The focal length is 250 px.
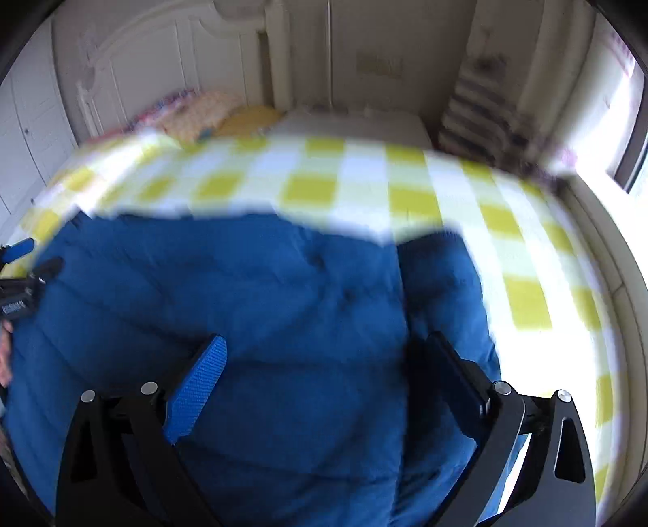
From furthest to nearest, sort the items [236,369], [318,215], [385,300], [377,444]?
[318,215], [385,300], [236,369], [377,444]

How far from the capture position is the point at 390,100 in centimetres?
81.2

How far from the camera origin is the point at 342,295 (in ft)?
0.446

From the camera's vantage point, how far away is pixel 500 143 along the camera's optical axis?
0.464 metres

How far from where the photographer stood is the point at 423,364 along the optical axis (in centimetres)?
10.7

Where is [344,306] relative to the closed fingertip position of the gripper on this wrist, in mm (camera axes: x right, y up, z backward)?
(9, 16, -1)

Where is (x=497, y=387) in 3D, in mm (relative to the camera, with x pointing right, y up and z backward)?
(57, -39, -61)

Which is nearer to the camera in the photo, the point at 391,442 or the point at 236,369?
the point at 391,442

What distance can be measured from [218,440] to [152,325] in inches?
3.13

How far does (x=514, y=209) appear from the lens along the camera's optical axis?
0.250 m

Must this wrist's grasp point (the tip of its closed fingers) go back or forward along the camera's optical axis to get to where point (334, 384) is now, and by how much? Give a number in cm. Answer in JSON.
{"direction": "back", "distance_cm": 2.4}

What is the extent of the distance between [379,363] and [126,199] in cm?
36.5

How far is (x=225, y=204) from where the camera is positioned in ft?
0.789

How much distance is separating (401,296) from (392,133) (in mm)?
713

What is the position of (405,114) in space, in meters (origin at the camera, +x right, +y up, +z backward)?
(0.310, 0.595, -0.798)

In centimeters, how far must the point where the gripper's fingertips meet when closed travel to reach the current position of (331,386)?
3.0

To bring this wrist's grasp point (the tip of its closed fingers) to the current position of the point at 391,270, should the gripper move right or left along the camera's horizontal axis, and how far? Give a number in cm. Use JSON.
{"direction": "right", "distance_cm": 3.8}

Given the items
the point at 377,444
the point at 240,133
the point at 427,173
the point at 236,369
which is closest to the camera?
the point at 377,444

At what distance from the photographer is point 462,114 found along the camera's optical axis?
0.550 meters

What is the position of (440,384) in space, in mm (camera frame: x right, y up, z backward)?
(48, -48, -88)

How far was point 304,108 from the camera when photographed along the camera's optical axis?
812 mm

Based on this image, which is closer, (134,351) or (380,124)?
(134,351)

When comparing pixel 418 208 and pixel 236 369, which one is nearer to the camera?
pixel 236 369

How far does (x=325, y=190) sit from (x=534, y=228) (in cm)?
26.7

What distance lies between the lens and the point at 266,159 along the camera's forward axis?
0.960 ft

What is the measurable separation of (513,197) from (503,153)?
300mm

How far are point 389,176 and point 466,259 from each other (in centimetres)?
16.7
